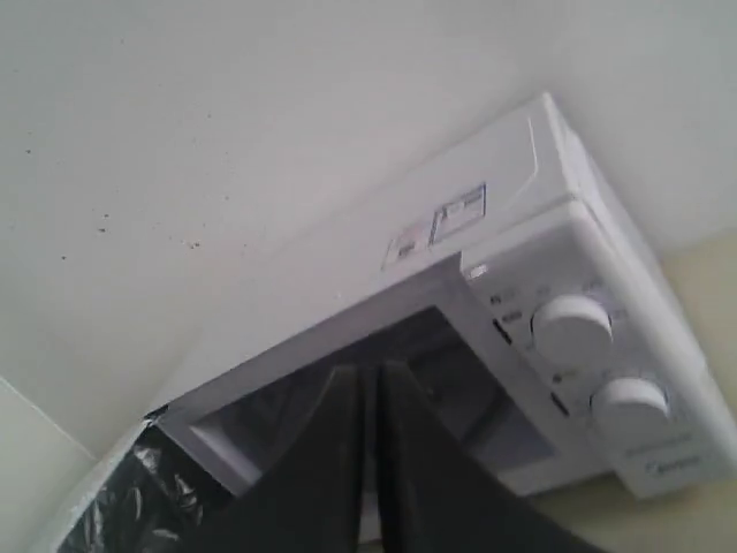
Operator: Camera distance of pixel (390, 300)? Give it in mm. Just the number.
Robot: 394
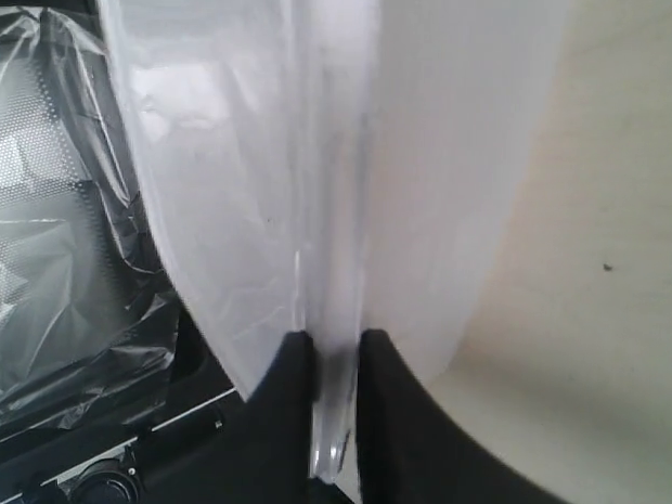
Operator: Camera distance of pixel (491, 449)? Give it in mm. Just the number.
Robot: 182
